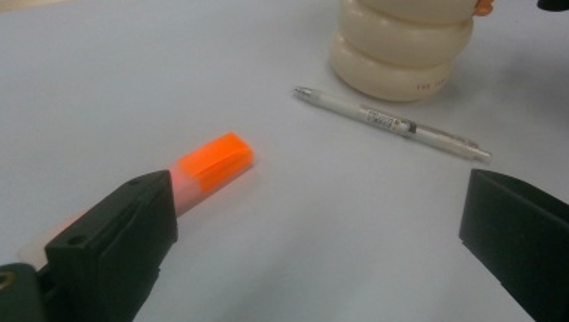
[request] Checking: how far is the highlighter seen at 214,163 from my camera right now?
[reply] Approximately 18.5 cm
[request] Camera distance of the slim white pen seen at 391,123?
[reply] Approximately 23.2 cm
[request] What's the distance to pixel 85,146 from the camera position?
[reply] Approximately 20.3 cm
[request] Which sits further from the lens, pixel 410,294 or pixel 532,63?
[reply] Pixel 532,63
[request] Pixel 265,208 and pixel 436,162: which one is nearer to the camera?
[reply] Pixel 265,208
